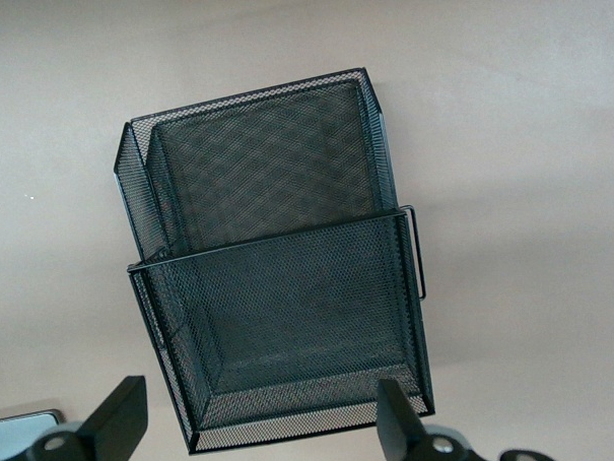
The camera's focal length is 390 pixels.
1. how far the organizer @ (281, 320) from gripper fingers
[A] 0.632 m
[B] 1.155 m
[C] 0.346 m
[C] 0.346 m
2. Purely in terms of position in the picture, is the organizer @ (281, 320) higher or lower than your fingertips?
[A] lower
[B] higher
[B] higher
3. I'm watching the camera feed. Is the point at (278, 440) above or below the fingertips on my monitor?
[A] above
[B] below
[B] below
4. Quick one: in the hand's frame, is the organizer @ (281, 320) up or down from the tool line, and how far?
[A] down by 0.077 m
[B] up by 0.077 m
[A] down by 0.077 m
